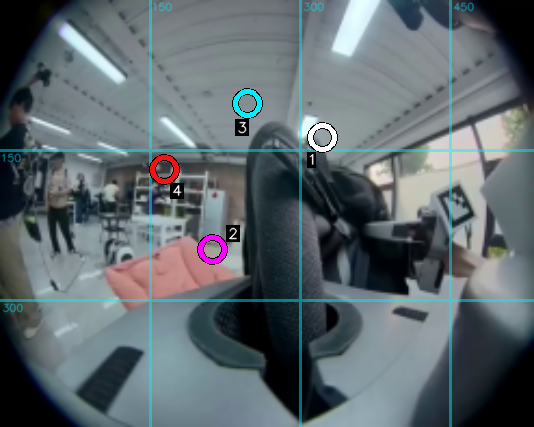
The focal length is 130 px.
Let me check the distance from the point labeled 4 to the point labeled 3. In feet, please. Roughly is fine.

14

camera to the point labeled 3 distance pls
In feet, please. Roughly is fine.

6

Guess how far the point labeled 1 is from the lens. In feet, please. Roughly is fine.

8

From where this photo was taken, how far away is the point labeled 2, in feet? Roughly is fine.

10

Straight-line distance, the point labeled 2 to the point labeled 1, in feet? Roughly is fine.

12

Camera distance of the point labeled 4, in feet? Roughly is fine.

13

